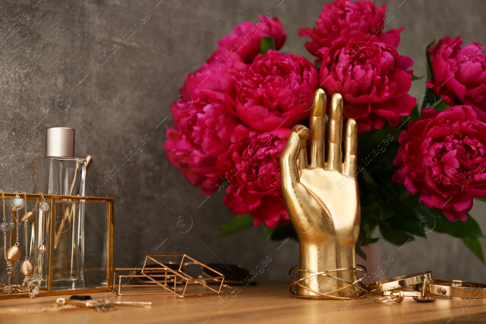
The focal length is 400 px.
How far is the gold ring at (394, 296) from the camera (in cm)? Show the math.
Opposite edges: (375, 300), (403, 299)
Physical size ≈ 3.4 cm
Apparent size = sqrt((403 - 375)^2 + (300 - 299)^2) = 28 px
Depth = focal length * physical size / apparent size = 400 * 3.4 / 28 = 48.6 cm
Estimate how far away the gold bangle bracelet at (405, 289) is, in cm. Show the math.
Opposite edges: (378, 294), (421, 286)
Physical size ≈ 5.7 cm
Apparent size = sqrt((421 - 378)^2 + (294 - 286)^2) = 44 px
Depth = focal length * physical size / apparent size = 400 * 5.7 / 44 = 51.8 cm
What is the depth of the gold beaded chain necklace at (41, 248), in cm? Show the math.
Opposite edges: (43, 195), (32, 298)
Physical size ≈ 12.7 cm
Apparent size = sqrt((43 - 32)^2 + (298 - 195)^2) = 104 px
Depth = focal length * physical size / apparent size = 400 * 12.7 / 104 = 48.8 cm
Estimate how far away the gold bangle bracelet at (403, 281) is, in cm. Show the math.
Opposite edges: (366, 289), (433, 275)
Physical size ≈ 8.8 cm
Apparent size = sqrt((433 - 366)^2 + (289 - 275)^2) = 68 px
Depth = focal length * physical size / apparent size = 400 * 8.8 / 68 = 51.8 cm
